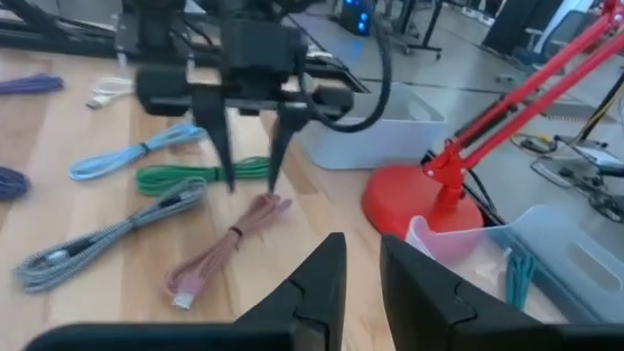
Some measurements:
1. Say whether point (x=383, y=158) is located less than 900 mm from the camera that shot this.
yes
2. Say whether point (x=150, y=183) is located less than 300 mm from the camera that shot this.
no
3. Say whether point (x=398, y=264) is located less than 200 mm from the camera that shot this.
yes
4. Say whether point (x=553, y=137) is located less than 2000 mm from the camera that shot this.
no
5. Say whether point (x=494, y=116) is located less than 510 mm from the camera that shot this.
yes
